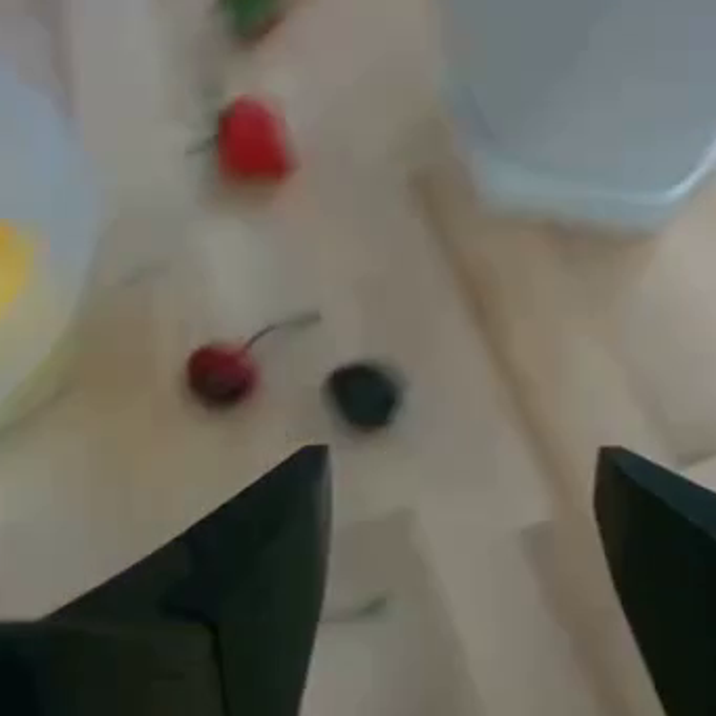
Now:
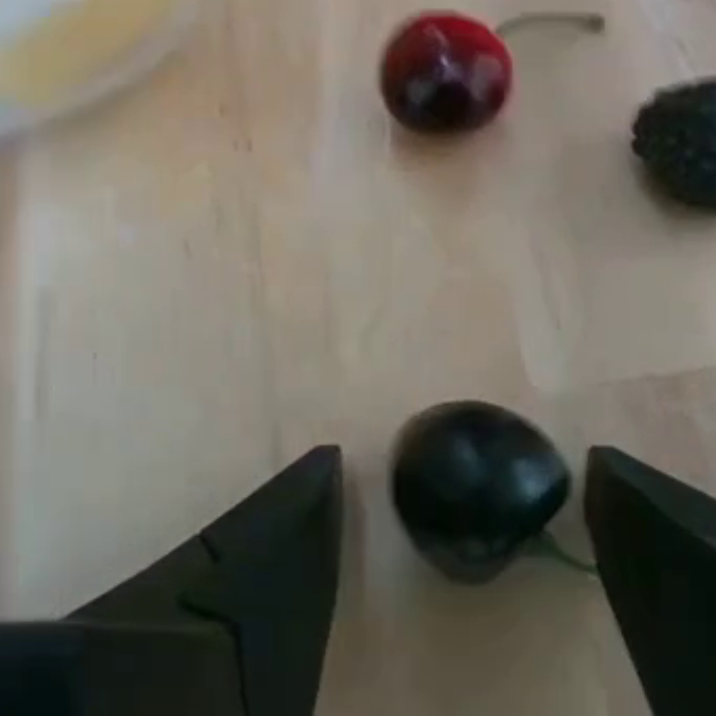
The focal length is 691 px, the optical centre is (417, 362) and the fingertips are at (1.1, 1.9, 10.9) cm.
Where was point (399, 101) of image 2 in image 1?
[199, 389]
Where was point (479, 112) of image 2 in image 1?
[242, 390]
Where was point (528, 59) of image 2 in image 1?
[273, 349]
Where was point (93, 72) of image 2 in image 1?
[21, 403]
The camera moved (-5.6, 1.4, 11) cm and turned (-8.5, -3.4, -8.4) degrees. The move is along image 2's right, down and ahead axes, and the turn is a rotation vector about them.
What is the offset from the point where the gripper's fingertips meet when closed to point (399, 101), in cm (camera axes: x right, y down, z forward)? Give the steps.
Match in image 1: (199, 389)
Lens distortion: small
With the camera's turn undone = (199, 389) rotated by (8.5, 3.4, 8.4) degrees = (247, 258)
Disparity in y = 258 − 101 = 157 px
Pixels from centre = 258 − 362 = -104 px
Depth = (focal length × move down − pixels from centre × move ahead) ÷ disparity = (691 × 1.4 − (-104) × 11) ÷ 157 = (967.4 − (-1144)) ÷ 157 = 2111.4 ÷ 157 = 13.4 cm
Right of the camera = (x − centre x) × depth ÷ focal length = (399 − 417) × 13.4 ÷ 691 = -0.3 cm
Down from the camera = (y − centre y) × depth ÷ focal length = (101 − 362) × 13.4 ÷ 691 = -5.1 cm
From the fingertips = (right, down, depth) − fingertips = (-0.3, -5.1, 13.4) − (1.1, 1.9, 10.9) = (-1.4, -7.0, 2.5) cm
Would closing now pinch that exact spot? no
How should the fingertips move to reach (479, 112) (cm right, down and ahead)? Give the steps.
Match in image 1: (242, 390)
Lens distortion: small
With the camera's turn undone = (242, 390) rotated by (8.5, 3.4, 8.4) degrees = (289, 265)
Disparity in x = 289 − 479 = -190 px
Pixels from centre = 289 − 417 = -128 px
Depth = (focal length × move right − pixels from centre × move ahead) ÷ disparity = (691 × (-5.6) − (-128) × 11) ÷ (-190) = (-3869.6 − (-1408)) ÷ (-190) = -2461.6 ÷ (-190) = 13.0 cm
Right of the camera = (x − centre x) × depth ÷ focal length = (479 − 417) × 13.0 ÷ 691 = 1.2 cm
Down from the camera = (y − centre y) × depth ÷ focal length = (112 − 362) × 13.0 ÷ 691 = -4.7 cm
From the fingertips = (right, down, depth) − fingertips = (1.2, -4.7, 13.0) − (1.1, 1.9, 10.9) = (0.1, -6.6, 2.1) cm
Would closing now pinch that exact spot? no
